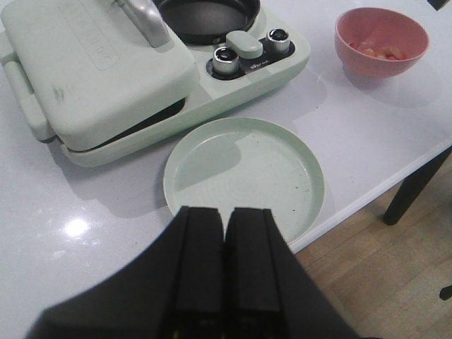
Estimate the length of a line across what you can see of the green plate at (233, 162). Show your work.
Physical size ≈ 18.5 cm
Edge pixels: (170, 155), (323, 193)
Size in the image = sqrt((323 - 170)^2 + (193 - 155)^2) = 158 px
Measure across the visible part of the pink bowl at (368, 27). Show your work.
Physical size ≈ 13.1 cm
Edge pixels: (335, 42), (428, 42)
Size in the image = 428 - 335 = 93 px
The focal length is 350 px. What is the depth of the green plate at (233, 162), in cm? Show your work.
Depth = focal length * physical size / size in the image = 350 * 18.5 / 158 = 41.0 cm
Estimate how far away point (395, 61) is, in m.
0.472
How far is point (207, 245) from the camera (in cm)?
9.3
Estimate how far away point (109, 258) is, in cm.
36.1
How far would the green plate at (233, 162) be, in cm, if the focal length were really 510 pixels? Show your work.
Depth = focal length * physical size / size in the image = 510 * 18.5 / 158 = 59.7 cm
